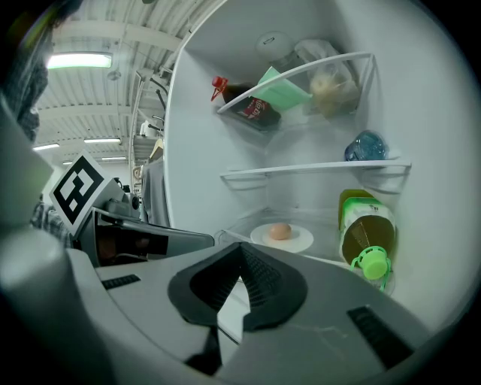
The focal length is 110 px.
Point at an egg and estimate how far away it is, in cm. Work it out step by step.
Pixel: (279, 231)
Opposite edges: (268, 231), (291, 231)
Size in pixels = 291 - 268 = 23 px
Physical size ≈ 5.6 cm
Depth = focal length × physical size / size in pixels = 110 × 5.6 / 23 = 26.8 cm
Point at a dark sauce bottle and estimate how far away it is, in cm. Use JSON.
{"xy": [247, 104], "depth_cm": 28.9}
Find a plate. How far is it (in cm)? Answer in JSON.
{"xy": [298, 241], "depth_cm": 24.8}
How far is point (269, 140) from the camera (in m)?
0.495
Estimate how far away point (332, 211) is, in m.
0.356
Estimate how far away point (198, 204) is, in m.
0.280
